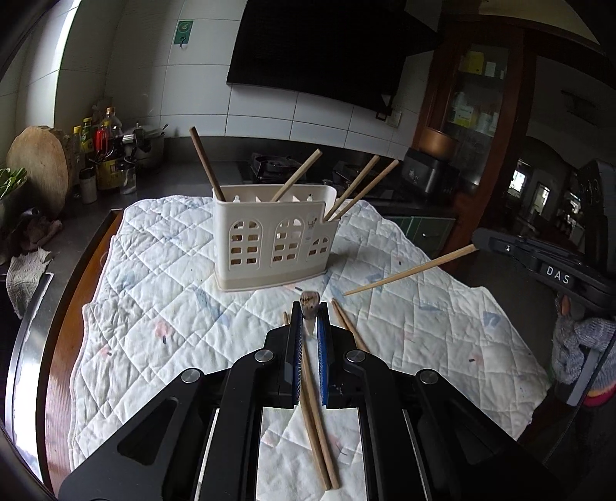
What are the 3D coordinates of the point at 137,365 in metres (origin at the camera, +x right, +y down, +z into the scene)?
(-0.205, 0.137, 0.200)

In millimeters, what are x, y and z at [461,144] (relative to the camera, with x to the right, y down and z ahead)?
(920, -639, 1134)

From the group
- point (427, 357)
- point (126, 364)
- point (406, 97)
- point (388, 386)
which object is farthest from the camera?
point (406, 97)

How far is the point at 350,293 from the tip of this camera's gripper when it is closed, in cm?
26.7

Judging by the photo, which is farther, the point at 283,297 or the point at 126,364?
the point at 283,297

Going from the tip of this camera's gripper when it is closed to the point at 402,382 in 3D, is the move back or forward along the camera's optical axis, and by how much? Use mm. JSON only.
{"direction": "back", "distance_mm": 61}

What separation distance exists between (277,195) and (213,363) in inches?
8.52

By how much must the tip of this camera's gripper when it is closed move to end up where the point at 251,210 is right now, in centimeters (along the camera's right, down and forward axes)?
(-7.2, -8.2, 15.1)

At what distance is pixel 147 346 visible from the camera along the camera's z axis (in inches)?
8.84

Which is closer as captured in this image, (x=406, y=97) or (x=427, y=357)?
(x=427, y=357)

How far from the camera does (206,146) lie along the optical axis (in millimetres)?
963

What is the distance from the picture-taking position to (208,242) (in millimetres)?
431

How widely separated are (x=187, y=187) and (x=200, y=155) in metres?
0.561

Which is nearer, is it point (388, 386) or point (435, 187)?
point (388, 386)

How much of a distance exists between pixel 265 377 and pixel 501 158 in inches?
54.45

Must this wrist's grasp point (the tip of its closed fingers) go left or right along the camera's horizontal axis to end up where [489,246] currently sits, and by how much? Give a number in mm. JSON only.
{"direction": "right", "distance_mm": 158}

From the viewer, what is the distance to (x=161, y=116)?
804mm

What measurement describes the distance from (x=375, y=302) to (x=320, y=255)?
0.124 m

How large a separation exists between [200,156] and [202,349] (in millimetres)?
223

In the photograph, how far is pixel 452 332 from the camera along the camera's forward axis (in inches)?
13.69

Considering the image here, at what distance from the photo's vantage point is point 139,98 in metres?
0.698

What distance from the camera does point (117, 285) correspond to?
0.936ft

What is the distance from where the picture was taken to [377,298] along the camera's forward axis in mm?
395

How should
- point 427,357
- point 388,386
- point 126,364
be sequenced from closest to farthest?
point 388,386 < point 126,364 < point 427,357

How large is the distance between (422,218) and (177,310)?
41.46 inches

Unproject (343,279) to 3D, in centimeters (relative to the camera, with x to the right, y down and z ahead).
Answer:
(5.8, 5.5, 42.1)

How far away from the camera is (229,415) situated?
0.051 m
